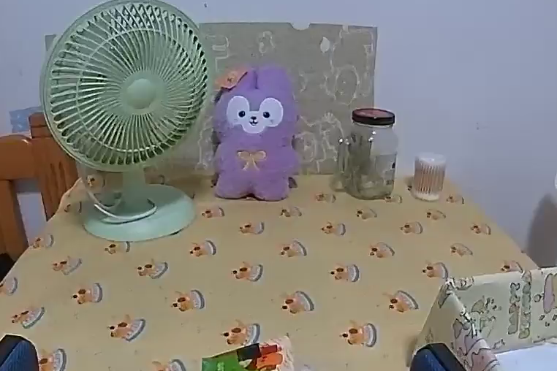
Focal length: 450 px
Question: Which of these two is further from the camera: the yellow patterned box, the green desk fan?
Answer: Probably the green desk fan.

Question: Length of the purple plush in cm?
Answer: That's around 22.2 centimetres.

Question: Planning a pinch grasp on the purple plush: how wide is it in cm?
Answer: I'd say 12.9 centimetres.

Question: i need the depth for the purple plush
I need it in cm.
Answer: 71.1 centimetres from the camera.

